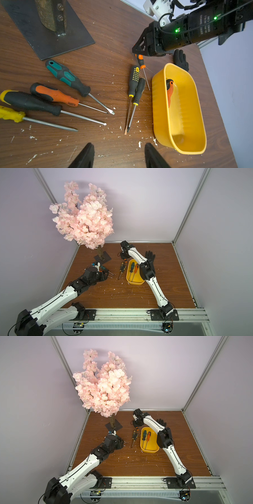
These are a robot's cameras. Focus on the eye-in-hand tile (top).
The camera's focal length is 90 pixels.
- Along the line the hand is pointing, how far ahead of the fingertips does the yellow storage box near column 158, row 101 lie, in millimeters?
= 174
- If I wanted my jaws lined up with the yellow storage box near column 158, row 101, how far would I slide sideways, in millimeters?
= right by 119
